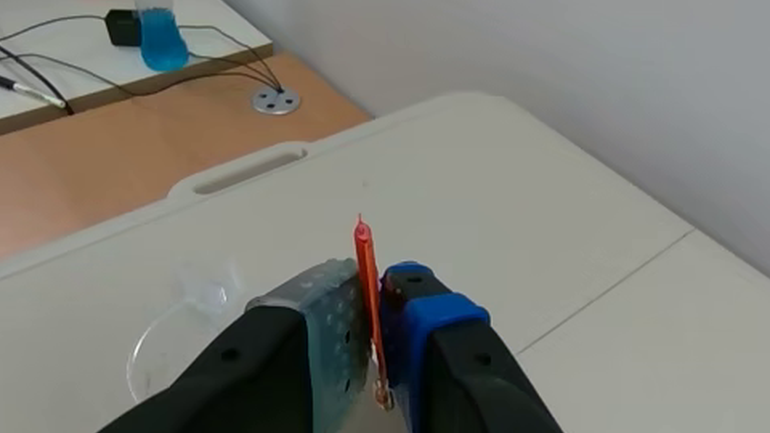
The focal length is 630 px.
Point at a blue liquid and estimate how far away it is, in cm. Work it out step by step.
Pixel: (164, 52)
Endpoints: (153, 8), (169, 70)
Span in pixels = sqrt((169 - 153)**2 + (70 - 8)**2) = 64 px
Actual span ~ 9.2 cm
Depth = focal length * actual span / span in pixels = 630 * 9.2 / 64 = 90.6 cm
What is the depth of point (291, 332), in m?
0.098
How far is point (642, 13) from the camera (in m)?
0.574
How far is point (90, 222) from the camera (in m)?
0.768
